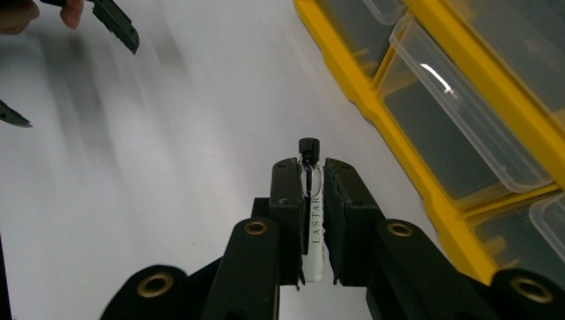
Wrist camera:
(1) I want to know how far the yellow organiser at [401, 142] is from the camera. [inches]
Solution: ~9.2 in
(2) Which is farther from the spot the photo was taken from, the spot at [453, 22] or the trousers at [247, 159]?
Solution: The camera can't see the trousers from here.
(3) Which one is more distant from the lens: the spot at [529, 71] or the spot at [141, 23]?
Solution: the spot at [141, 23]
